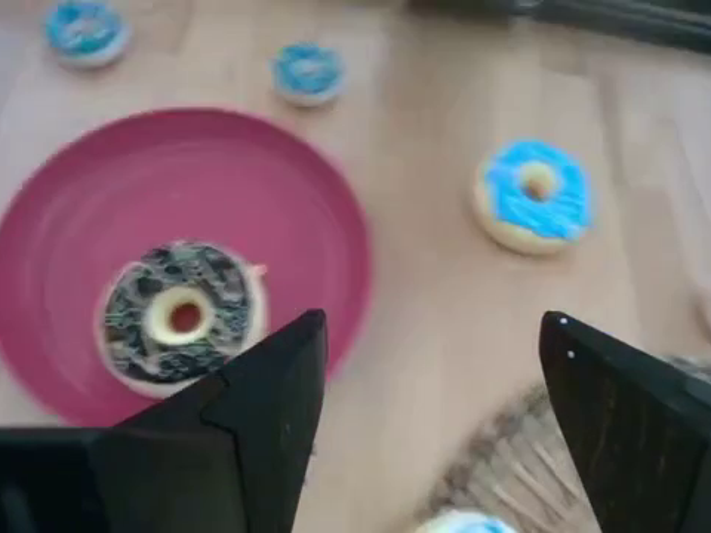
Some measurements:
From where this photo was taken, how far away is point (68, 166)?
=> About 11.2 inches
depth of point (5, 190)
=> About 11.7 inches
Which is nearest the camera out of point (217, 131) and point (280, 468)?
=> Point (280, 468)
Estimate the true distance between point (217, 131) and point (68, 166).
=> About 3.4 inches
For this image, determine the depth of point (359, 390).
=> About 10.9 inches
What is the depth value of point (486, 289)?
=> About 12.3 inches
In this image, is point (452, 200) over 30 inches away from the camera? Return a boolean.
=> False
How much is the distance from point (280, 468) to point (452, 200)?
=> About 10.9 inches
